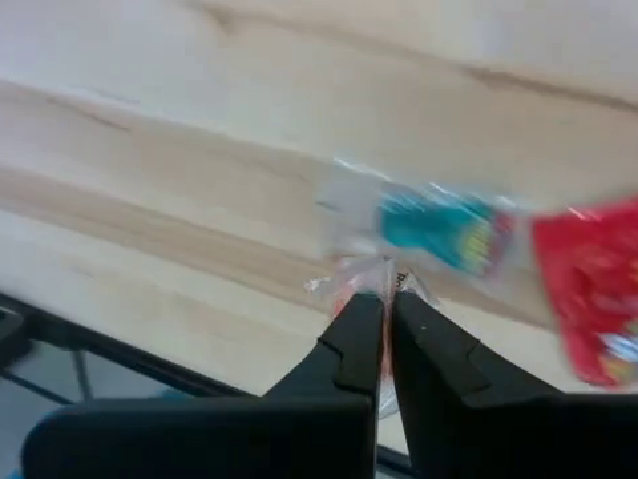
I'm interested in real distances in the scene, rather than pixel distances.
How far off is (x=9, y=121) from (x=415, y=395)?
9.25 inches

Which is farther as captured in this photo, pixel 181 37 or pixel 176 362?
pixel 176 362

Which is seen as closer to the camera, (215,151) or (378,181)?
(378,181)

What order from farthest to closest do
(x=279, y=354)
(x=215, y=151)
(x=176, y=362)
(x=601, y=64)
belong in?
(x=176, y=362)
(x=279, y=354)
(x=215, y=151)
(x=601, y=64)

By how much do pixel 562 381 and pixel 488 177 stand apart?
8.6 cm

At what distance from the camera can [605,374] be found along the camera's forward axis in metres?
0.147

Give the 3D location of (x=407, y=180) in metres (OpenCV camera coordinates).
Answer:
(0.031, -0.021, 0.151)

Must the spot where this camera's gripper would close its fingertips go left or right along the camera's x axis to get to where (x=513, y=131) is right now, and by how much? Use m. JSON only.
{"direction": "right", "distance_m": 0.041}

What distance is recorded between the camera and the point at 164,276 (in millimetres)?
225

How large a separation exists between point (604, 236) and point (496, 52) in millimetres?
65

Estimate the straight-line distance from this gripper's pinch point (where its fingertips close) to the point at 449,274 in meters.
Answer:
0.058

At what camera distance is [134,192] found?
0.679 feet

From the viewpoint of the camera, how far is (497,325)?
0.524ft

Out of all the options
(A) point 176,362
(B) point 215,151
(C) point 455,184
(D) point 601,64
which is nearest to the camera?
(D) point 601,64

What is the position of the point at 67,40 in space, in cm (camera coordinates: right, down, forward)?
(-10.3, -8.2, 18.5)

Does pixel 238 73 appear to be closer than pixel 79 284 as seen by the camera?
Yes

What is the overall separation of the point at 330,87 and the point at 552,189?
81mm

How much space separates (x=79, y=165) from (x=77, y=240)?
46mm

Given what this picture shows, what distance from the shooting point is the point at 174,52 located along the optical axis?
0.546 feet

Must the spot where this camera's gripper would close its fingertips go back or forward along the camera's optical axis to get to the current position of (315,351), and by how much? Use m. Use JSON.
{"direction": "back", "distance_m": 0.037}

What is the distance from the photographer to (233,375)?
0.781 ft

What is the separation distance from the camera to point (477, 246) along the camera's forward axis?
148mm

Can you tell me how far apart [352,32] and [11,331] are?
255mm

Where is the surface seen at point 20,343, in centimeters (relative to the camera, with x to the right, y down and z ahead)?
(-17.4, 6.1, 26.6)

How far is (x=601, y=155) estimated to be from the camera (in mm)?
122

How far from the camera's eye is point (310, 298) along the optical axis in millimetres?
192

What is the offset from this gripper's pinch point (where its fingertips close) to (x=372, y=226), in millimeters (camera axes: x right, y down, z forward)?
(2, -23, 56)
